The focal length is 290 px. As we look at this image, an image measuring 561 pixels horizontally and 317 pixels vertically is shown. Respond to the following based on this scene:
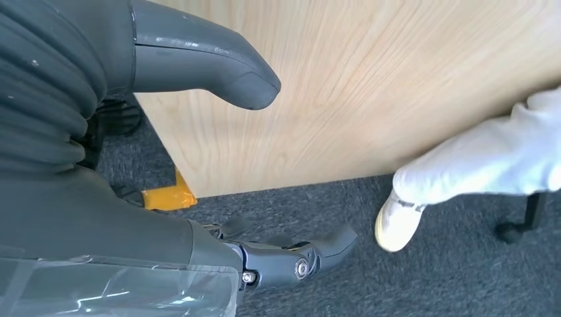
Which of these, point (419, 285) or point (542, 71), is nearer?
point (542, 71)

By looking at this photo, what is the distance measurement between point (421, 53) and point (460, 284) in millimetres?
729

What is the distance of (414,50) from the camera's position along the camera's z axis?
10.06 inches

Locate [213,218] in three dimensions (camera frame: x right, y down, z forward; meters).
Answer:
(-0.161, 0.138, 0.694)

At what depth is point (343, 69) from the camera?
0.27 metres

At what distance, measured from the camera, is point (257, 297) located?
2.161ft

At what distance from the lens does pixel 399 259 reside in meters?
0.74

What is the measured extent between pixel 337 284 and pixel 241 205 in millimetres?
305

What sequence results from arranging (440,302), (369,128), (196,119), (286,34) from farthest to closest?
(440,302) → (369,128) → (196,119) → (286,34)

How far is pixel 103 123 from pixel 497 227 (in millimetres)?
1085

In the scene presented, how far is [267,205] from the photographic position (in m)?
0.72

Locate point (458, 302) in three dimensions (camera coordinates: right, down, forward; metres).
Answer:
(0.461, 0.364, 0.728)

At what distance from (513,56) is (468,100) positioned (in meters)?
0.09

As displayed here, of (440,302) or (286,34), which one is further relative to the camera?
(440,302)

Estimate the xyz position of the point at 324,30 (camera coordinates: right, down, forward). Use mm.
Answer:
(34, -100, 214)

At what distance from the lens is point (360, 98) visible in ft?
1.08

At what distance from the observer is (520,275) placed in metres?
0.78

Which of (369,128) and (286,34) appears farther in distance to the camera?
(369,128)

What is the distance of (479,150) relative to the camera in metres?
0.45

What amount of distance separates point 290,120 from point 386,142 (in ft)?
0.77

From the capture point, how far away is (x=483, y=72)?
1.026ft

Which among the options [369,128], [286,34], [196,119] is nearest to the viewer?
[286,34]

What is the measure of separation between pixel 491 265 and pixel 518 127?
1.837 ft
